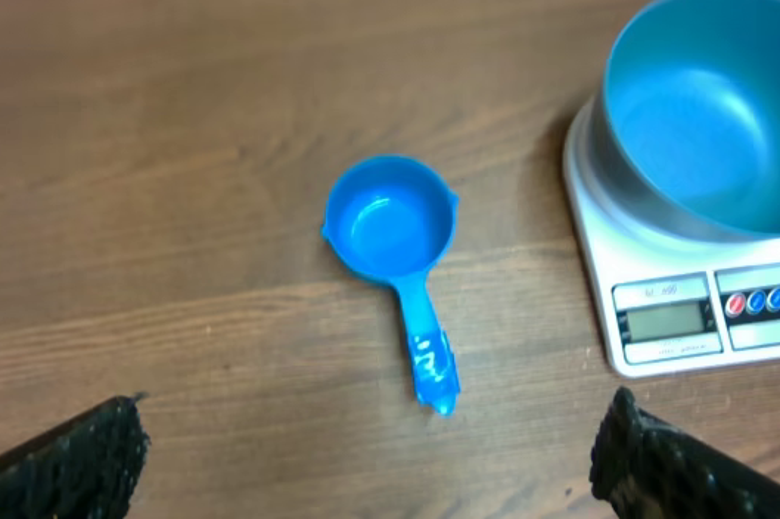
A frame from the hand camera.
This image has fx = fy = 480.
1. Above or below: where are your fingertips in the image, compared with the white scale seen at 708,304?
Below.
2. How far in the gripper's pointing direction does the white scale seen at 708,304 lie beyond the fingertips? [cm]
20.8 cm.
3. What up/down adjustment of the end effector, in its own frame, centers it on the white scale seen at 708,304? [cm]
Down by 10.2 cm.
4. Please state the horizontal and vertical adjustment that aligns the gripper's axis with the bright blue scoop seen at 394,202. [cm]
Right by 1.3 cm, down by 5.4 cm.
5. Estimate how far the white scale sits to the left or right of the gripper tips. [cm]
Right by 22.7 cm.
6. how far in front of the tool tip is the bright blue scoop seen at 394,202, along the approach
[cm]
27.6 cm.
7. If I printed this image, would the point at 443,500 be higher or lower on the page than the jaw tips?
Lower.
